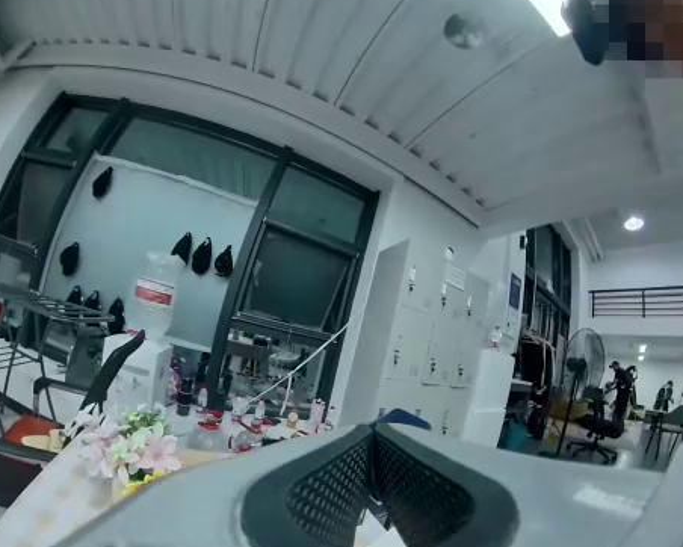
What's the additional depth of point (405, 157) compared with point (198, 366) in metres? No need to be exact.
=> Measured from the camera, point (405, 157) sits behind point (198, 366) by 0.4 m.
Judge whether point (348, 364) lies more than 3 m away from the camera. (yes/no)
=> no
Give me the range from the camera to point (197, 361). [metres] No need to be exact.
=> The z-distance from the camera to point (197, 361) is 1.6 m.
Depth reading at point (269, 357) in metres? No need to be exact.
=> The camera depth at point (269, 357) is 1.8 m.
